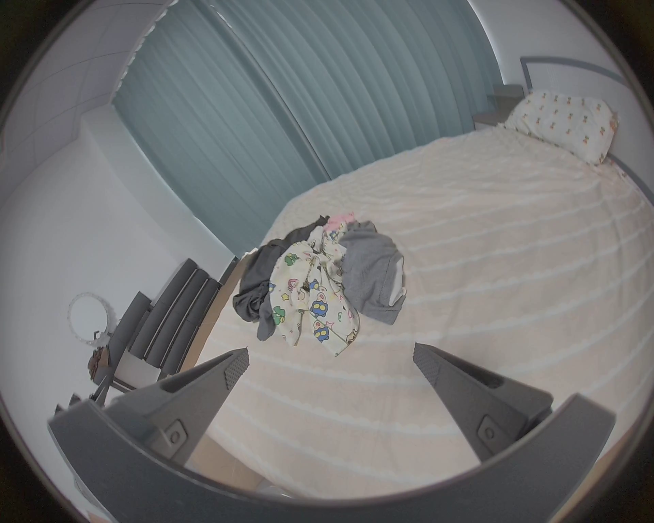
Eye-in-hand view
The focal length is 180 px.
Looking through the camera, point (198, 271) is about 1.8 m away.
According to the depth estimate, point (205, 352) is 0.6 m from the camera.
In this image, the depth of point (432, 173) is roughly 0.6 m.
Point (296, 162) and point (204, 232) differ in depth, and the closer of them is point (296, 162).
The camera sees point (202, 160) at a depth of 1.4 m.
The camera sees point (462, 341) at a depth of 0.2 m.
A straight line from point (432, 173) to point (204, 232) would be 2.4 m long.
